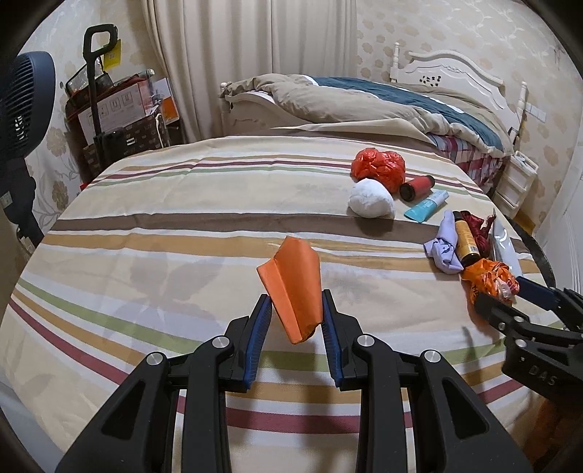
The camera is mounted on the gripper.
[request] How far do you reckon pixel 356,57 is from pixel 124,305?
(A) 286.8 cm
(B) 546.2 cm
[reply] (A)
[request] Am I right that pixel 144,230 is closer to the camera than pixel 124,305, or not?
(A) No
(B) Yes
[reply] (A)
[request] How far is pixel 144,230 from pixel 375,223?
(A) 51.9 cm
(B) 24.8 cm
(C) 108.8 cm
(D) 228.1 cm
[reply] (B)
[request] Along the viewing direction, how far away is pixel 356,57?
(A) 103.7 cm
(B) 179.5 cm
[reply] (B)
